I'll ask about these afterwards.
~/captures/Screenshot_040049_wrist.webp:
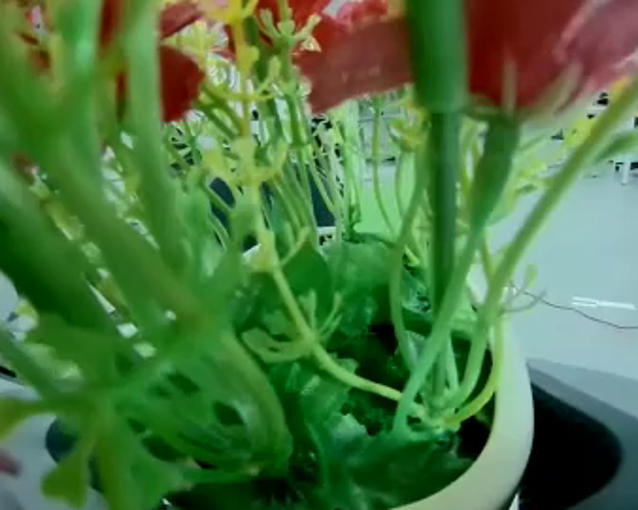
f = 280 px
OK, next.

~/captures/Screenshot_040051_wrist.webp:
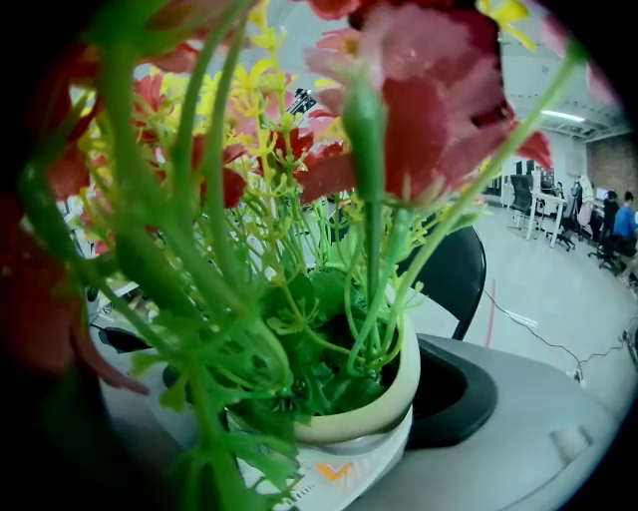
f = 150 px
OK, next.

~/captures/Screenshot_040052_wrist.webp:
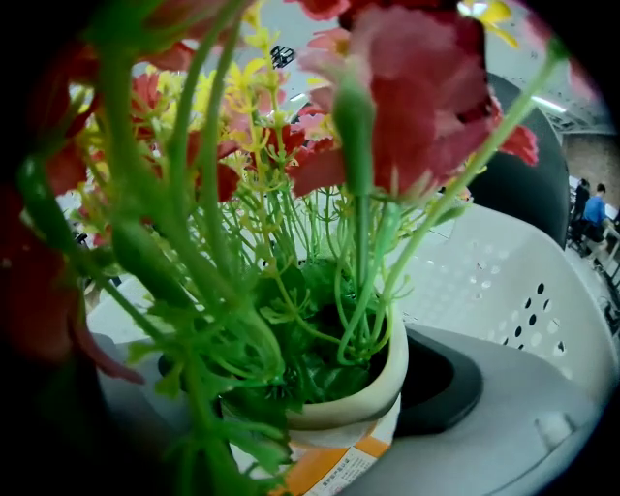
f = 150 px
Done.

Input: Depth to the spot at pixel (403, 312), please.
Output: Its depth is about 0.607 metres.
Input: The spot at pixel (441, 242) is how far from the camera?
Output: It's about 0.923 metres away.
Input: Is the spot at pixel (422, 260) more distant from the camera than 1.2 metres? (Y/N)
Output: N
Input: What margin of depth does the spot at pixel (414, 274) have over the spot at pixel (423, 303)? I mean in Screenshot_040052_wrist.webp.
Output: Depth difference is 0.150 metres.
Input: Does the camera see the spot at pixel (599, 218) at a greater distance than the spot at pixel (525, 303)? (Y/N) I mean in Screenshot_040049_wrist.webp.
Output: Y
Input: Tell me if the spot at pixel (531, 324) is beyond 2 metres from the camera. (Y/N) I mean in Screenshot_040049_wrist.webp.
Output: N
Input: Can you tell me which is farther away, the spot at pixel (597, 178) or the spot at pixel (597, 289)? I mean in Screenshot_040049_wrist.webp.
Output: The spot at pixel (597, 178) is farther.
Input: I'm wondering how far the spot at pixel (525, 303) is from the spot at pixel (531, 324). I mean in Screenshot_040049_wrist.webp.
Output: roughly 0.127 metres
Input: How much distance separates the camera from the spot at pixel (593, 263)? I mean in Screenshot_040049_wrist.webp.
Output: Roughly 1.134 metres from the viewpoint.
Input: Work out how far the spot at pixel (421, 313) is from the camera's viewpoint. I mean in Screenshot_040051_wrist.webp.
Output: 0.235 metres from the camera.
